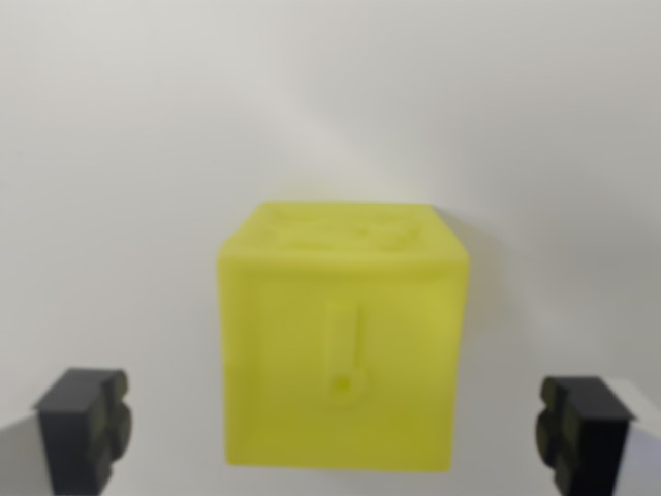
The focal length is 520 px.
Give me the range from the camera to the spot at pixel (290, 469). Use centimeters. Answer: 19.1 cm
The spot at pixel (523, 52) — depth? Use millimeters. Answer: 153 mm
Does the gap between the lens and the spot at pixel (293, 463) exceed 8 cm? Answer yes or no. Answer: yes
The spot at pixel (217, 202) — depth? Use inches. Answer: 6.4 in
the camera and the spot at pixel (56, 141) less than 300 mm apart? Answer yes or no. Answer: yes
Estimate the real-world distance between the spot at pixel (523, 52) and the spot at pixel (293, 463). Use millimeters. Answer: 130 mm
